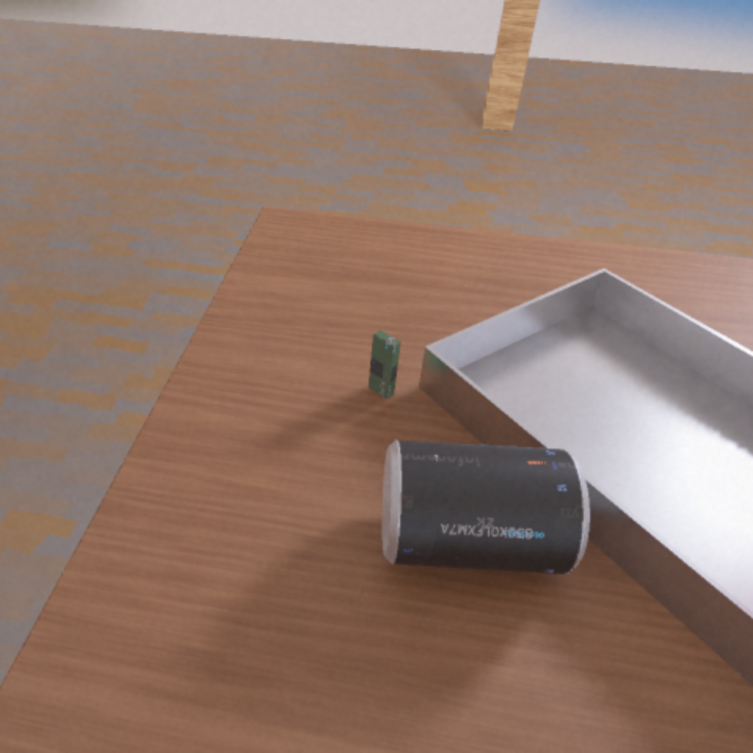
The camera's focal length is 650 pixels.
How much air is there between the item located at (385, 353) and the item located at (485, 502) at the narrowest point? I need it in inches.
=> about 3.5 inches
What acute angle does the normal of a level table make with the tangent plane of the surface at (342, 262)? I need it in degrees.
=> about 90 deg
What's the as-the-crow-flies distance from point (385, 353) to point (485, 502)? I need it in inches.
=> about 6.4 inches
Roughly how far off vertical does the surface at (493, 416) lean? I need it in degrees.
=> about 1 deg
